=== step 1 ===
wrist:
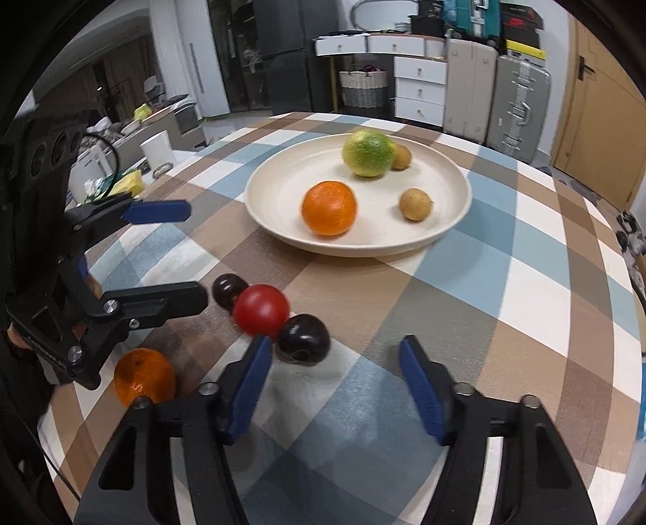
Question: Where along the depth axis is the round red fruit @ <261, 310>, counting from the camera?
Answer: Approximately 4.8 inches.

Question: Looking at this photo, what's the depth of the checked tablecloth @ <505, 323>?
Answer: Approximately 5.1 inches.

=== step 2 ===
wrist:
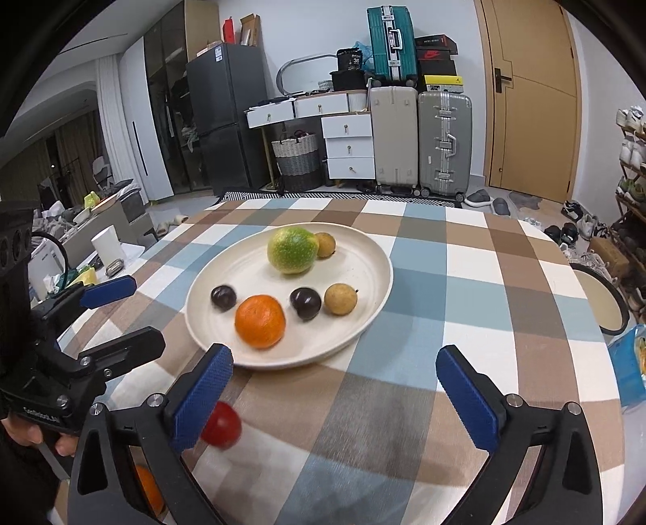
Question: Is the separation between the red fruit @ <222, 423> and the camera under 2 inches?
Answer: No.

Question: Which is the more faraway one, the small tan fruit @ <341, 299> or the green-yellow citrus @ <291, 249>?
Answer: The green-yellow citrus.

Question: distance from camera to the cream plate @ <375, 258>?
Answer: Approximately 9.6 inches.

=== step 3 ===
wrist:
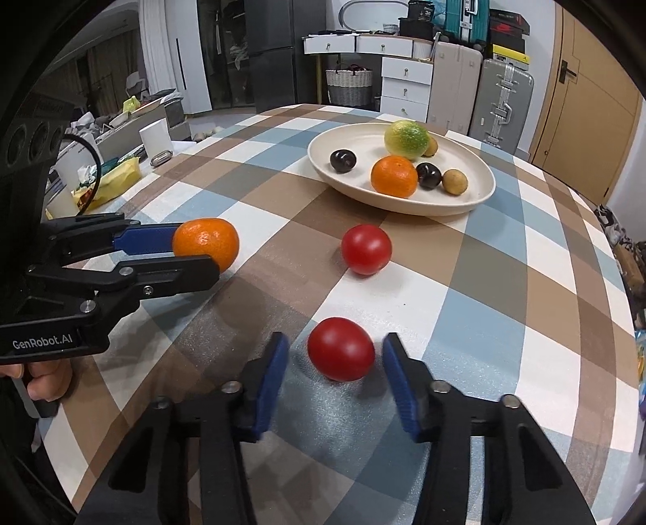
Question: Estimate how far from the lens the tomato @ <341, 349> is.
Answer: Approximately 4.1 inches.

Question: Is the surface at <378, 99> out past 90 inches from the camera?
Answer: No.

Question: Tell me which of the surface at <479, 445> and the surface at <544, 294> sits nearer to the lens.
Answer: The surface at <479, 445>.

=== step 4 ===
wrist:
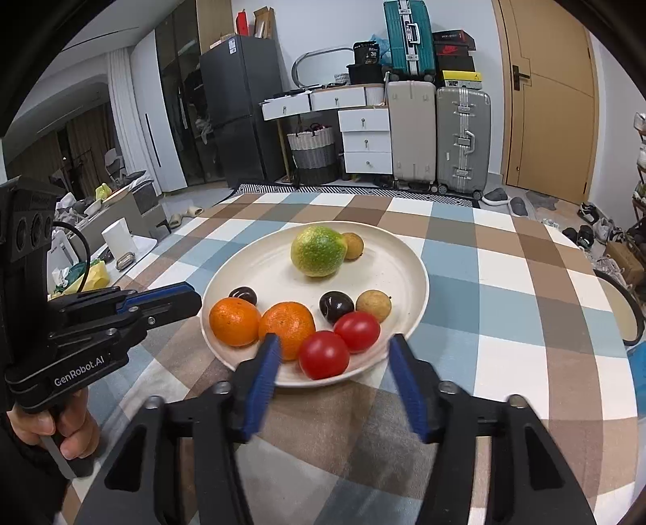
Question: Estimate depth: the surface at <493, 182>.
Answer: Approximately 63.5 inches.

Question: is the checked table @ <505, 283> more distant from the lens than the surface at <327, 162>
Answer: No.

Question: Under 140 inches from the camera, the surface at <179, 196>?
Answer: Yes.

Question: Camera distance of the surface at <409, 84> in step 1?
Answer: Approximately 47.0 inches.

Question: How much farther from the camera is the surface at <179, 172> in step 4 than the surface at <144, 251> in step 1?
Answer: 85.8 inches.

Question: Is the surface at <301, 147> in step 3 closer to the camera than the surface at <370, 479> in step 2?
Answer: No.

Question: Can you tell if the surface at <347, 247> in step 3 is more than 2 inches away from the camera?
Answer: Yes.

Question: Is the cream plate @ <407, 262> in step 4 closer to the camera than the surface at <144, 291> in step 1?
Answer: No.

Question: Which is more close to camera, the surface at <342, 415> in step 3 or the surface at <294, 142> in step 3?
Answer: The surface at <342, 415> in step 3.

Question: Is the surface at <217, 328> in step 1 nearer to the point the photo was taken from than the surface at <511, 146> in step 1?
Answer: Yes.

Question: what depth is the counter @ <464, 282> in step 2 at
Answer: Approximately 8.9 inches.

